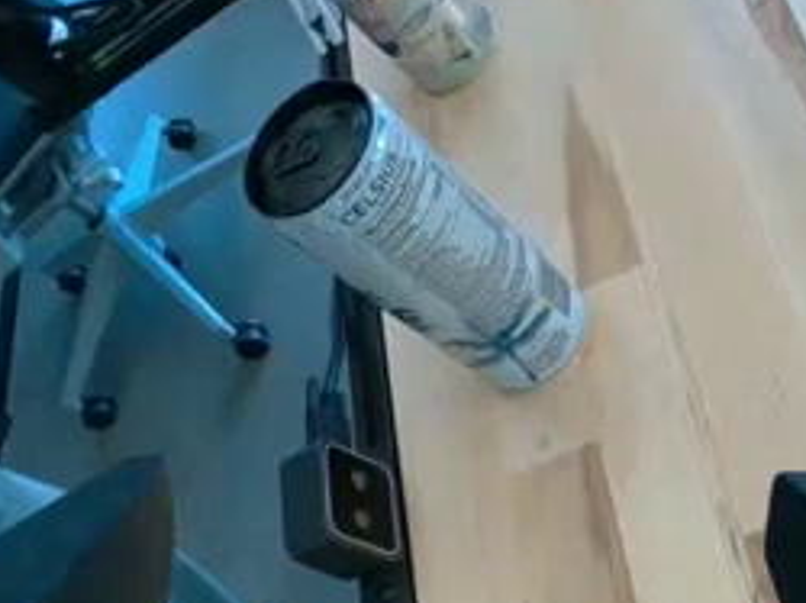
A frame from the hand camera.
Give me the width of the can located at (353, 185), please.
I'd put it at 2.1 in.

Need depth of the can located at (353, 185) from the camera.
It's 13.5 in away.

